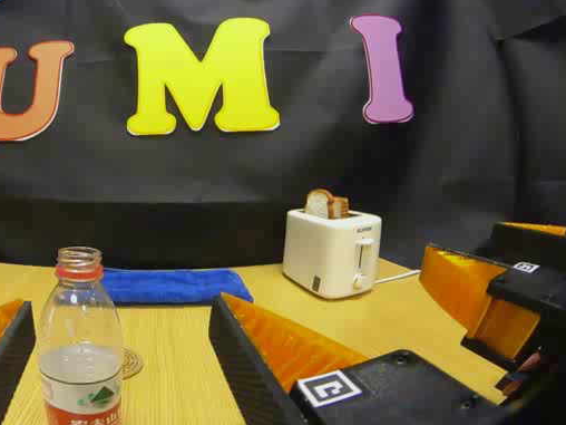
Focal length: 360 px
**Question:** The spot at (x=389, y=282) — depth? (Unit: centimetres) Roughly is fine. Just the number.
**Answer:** 70

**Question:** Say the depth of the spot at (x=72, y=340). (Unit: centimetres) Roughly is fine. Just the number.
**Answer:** 16

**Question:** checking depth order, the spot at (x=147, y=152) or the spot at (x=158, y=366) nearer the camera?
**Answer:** spot at (x=158, y=366)

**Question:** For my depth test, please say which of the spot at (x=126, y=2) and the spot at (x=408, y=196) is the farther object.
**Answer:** spot at (x=408, y=196)

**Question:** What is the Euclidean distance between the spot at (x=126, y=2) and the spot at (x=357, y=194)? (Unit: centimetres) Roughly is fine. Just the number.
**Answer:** 75

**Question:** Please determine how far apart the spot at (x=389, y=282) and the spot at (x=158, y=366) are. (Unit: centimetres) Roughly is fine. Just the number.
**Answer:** 49

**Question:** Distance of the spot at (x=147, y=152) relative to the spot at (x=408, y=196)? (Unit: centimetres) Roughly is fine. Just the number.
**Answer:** 63

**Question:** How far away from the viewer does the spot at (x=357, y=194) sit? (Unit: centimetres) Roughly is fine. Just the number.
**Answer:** 85

